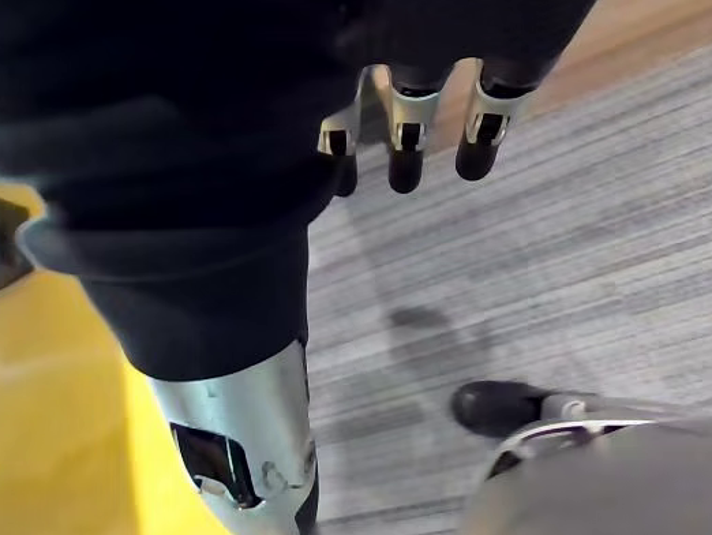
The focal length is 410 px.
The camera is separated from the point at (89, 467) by 475 mm.
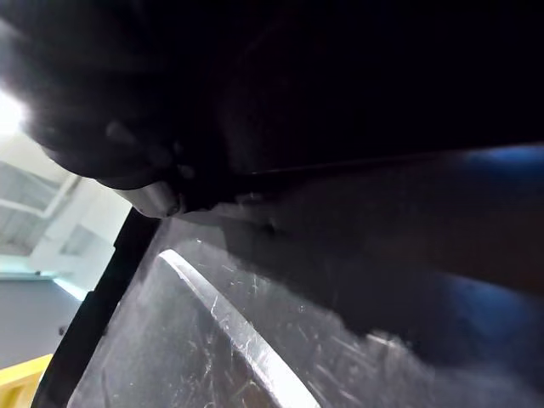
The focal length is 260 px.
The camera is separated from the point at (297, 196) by 63 mm.
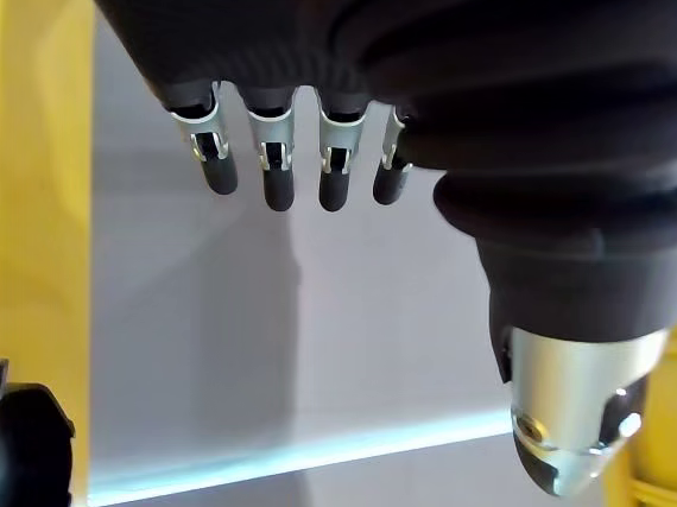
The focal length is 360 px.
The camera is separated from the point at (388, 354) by 589 mm.
